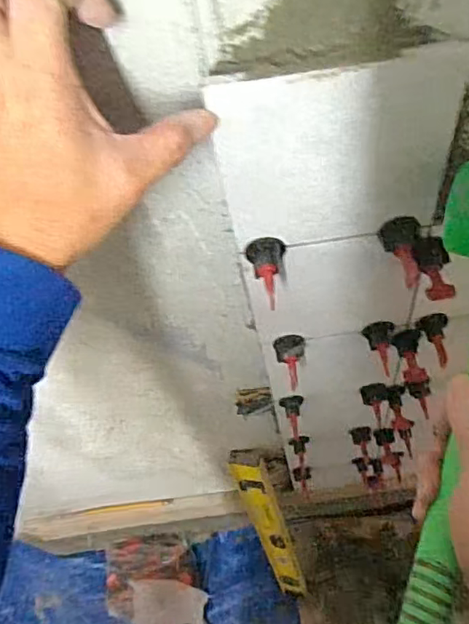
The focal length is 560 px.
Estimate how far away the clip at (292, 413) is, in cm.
67.5
